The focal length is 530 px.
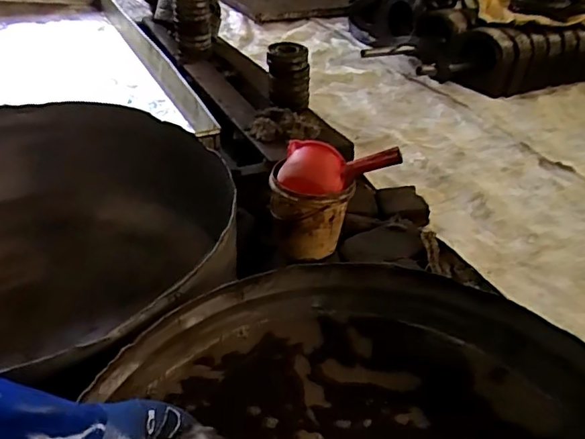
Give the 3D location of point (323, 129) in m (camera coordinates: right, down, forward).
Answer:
(0.084, -0.249, 1.452)

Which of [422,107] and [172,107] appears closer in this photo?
[172,107]

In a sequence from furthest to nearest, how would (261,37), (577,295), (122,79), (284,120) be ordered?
1. (261,37)
2. (122,79)
3. (284,120)
4. (577,295)

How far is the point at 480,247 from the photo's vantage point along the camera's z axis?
1.28m

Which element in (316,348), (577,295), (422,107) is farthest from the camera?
(422,107)

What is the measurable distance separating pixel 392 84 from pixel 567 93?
68.6 cm

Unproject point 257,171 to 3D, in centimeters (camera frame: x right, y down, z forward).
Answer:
(-8.7, -12.0, 132.1)

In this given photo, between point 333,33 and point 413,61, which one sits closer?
point 413,61

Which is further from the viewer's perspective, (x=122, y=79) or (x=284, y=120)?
(x=122, y=79)

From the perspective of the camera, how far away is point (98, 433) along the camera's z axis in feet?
1.17

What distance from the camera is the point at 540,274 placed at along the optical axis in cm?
123.6

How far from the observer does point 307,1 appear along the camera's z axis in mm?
2696

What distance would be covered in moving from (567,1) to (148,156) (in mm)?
1898

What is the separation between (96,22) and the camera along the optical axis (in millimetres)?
2008

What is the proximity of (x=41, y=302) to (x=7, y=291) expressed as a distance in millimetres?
63

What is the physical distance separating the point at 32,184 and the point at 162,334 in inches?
23.09

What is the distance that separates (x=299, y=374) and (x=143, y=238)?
0.48 meters

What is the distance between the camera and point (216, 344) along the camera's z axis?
0.63 metres

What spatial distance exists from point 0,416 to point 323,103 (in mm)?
1696

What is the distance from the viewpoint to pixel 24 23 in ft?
6.38

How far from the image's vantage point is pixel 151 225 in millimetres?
978

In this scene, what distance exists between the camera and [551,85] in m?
2.16

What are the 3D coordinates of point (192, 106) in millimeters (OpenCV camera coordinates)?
(-257, -289, 1348)
